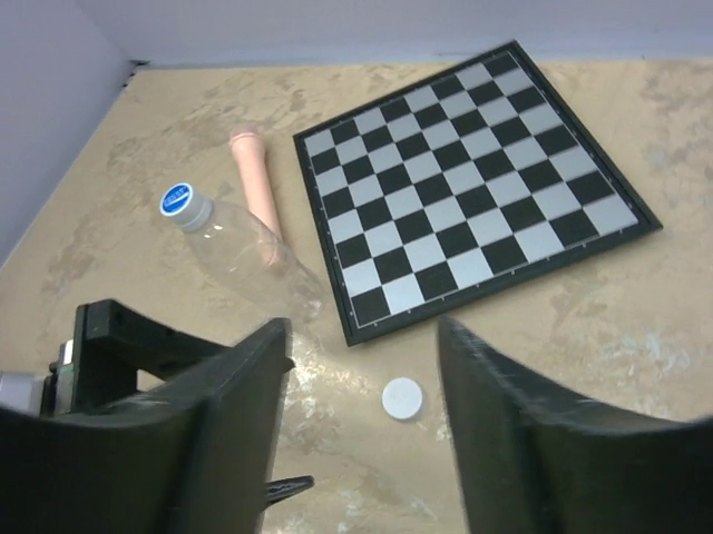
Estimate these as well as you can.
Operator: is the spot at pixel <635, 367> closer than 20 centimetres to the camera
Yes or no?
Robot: No.
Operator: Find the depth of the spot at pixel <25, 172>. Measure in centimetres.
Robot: 74.5 centimetres.
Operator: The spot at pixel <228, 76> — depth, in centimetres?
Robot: 73.8 centimetres.
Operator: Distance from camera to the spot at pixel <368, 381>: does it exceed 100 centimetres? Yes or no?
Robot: No.
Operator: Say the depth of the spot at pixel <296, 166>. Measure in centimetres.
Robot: 59.2 centimetres.
